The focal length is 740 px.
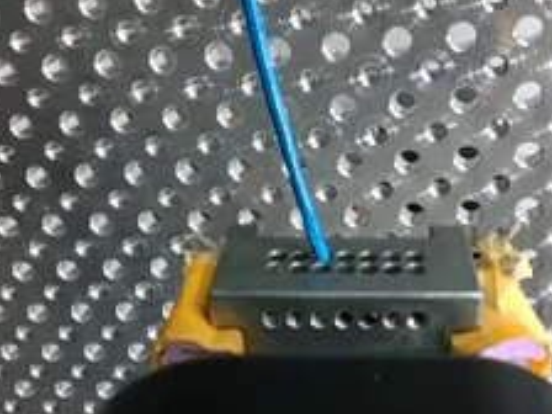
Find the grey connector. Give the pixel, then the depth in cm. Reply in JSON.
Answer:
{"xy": [341, 284], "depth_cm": 12.2}

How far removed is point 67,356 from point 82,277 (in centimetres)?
4.1

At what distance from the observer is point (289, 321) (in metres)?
0.123

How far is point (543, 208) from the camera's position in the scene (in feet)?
0.785

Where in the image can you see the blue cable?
[272,92]

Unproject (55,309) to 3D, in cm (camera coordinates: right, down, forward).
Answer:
(-8.9, 4.2, 31.0)

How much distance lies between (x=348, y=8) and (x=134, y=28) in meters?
0.072

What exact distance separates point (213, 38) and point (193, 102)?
23mm

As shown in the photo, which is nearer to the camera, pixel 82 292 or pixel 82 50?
pixel 82 50

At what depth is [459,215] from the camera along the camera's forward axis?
25.0 centimetres

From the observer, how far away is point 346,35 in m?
0.234

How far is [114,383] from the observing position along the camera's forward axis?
1.044ft

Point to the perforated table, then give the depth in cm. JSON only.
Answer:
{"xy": [8, 178], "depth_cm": 29.0}

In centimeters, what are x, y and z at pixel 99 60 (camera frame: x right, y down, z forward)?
(-5.9, -4.9, 26.1)

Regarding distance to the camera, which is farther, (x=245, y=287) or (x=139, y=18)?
(x=139, y=18)

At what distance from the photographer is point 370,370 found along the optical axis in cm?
8.8

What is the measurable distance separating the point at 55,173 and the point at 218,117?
6.9 centimetres

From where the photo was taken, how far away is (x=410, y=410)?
0.081 m

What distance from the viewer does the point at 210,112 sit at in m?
0.257

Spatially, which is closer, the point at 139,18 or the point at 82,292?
the point at 139,18
